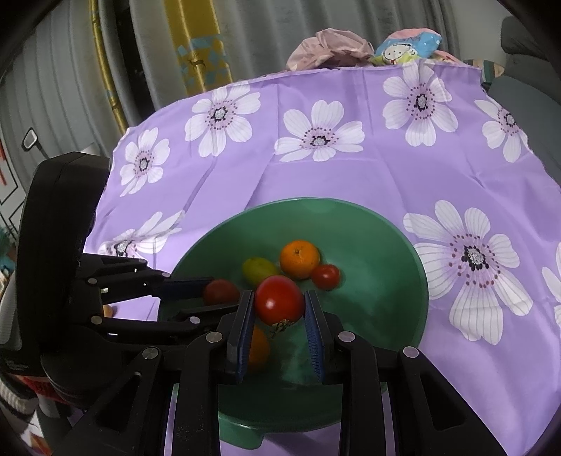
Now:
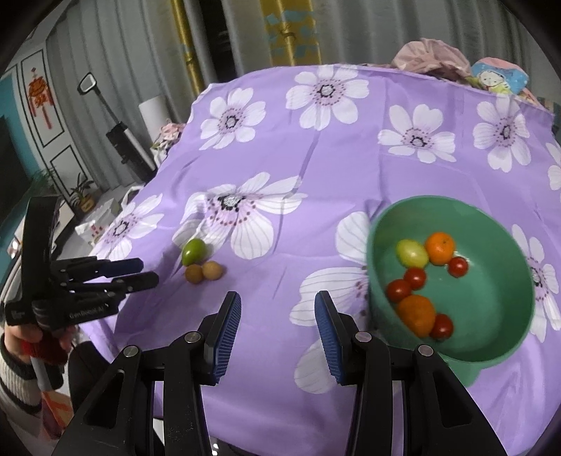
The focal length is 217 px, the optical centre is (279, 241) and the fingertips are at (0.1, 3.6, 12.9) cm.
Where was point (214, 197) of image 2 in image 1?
[111, 245]
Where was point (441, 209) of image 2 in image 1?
[291, 214]
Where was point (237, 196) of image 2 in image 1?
[127, 241]
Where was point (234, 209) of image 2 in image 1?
[124, 254]
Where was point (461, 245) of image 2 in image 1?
[331, 249]
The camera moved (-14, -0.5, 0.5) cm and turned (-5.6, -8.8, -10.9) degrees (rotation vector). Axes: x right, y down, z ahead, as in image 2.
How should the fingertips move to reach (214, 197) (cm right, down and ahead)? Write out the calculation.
In image 1: (111, 245)
Lens distortion: too large to triangulate
Estimated depth ≈ 34.7 cm
Right of the camera ≈ -10.9 cm
Down from the camera ≈ -7.3 cm
From the fingertips = (right, down, depth) - fingertips = (-10.9, -7.3, 34.7) - (0.1, 3.6, 12.9) = (-11.0, -10.9, 21.8) cm
Between the fingers? no
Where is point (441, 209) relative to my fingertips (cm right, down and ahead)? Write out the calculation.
In image 1: (291, 214)
Lens distortion: too large to triangulate
Estimated depth ≈ 20.0 cm
Right of the camera ≈ 18.8 cm
Down from the camera ≈ -3.7 cm
From the fingertips = (right, down, depth) - fingertips = (18.8, -3.7, 20.0) - (0.1, 3.6, 12.9) = (18.7, -7.3, 7.1) cm
Between the fingers? no
